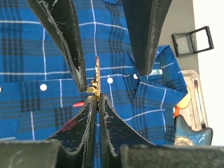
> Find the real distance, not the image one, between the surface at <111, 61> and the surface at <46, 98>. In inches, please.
Approximately 7.0 in.
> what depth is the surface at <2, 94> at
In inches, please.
I'd estimate 15.5 in.
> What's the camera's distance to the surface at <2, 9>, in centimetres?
Its depth is about 40.5 cm.
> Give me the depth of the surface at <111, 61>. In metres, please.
The surface at <111, 61> sits about 0.524 m away.
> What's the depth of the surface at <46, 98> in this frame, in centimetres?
Roughly 43.5 cm from the viewpoint.
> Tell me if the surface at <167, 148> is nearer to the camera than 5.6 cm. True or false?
true
